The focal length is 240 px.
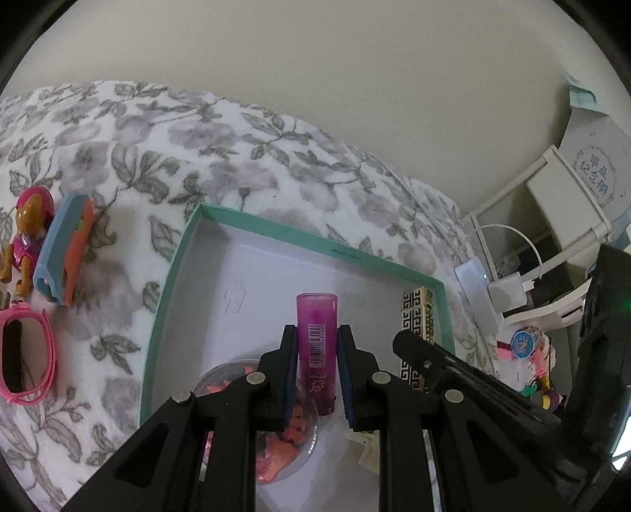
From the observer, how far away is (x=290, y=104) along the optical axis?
0.940 ft

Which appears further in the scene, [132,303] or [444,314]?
[444,314]

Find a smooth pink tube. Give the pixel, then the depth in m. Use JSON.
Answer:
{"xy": [317, 338], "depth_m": 0.116}

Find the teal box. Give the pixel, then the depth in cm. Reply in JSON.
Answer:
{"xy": [252, 221], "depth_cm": 15.5}

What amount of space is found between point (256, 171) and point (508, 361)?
50.2cm

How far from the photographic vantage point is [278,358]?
9.0 cm

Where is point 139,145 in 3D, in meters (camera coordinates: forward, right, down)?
(0.161, -0.166, -0.118)

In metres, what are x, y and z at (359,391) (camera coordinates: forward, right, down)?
(0.073, 0.015, 0.040)

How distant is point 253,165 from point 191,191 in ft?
0.23

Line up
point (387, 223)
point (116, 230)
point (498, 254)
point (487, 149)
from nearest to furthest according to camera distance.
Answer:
point (116, 230), point (387, 223), point (487, 149), point (498, 254)

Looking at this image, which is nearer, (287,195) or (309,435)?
(309,435)

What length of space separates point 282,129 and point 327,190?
107 millimetres

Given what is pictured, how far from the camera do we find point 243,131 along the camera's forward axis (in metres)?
0.23

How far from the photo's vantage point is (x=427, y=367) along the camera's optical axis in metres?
0.12

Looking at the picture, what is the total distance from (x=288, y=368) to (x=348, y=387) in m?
0.02

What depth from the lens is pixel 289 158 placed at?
239 millimetres

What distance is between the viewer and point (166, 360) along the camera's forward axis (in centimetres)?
11.4

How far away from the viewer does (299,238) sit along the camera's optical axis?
170mm

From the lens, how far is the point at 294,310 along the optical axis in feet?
0.55
